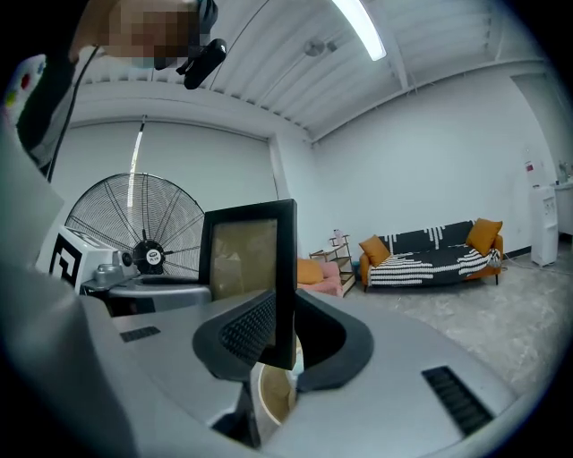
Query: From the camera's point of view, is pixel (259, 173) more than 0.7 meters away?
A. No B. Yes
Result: B
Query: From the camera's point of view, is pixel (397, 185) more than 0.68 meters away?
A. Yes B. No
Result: A
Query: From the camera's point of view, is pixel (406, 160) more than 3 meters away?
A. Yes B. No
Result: B
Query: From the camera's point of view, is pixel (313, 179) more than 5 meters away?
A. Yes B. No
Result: B
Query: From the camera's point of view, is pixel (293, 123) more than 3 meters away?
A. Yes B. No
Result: B
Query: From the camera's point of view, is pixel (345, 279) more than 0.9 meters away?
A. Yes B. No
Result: A
